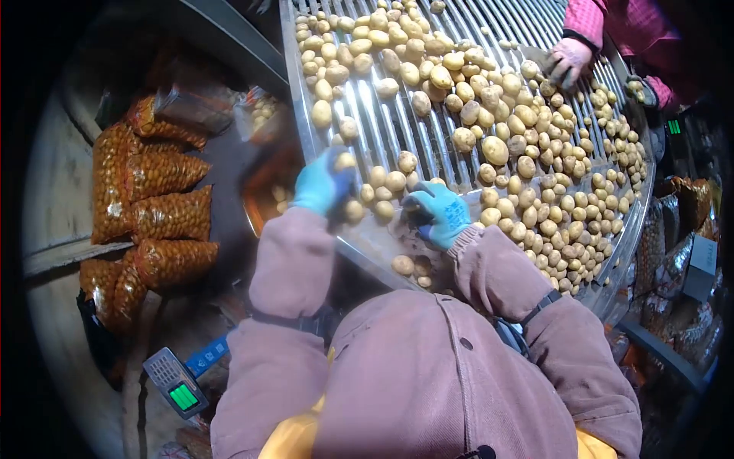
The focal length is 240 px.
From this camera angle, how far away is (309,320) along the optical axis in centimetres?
32.2

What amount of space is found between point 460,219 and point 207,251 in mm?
1579

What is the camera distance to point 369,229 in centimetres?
48.4

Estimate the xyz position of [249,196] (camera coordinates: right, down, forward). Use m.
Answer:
(-0.441, -0.131, 0.695)

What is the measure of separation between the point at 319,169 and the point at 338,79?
0.703 feet

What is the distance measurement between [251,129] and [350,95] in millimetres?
428

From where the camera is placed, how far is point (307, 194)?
0.344 metres

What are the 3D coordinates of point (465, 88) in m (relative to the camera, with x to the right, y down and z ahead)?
(0.169, -0.289, 0.375)

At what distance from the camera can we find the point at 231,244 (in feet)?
4.661

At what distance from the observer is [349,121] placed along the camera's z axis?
16.43 inches

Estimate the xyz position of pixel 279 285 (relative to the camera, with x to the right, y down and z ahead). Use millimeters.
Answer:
(-138, 69, 296)

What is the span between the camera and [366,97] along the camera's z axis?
432 mm

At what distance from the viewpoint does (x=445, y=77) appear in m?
0.348

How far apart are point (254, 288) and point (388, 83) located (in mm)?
435

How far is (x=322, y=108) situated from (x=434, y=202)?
0.934 ft

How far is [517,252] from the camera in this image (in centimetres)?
31.0

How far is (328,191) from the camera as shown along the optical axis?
351 mm
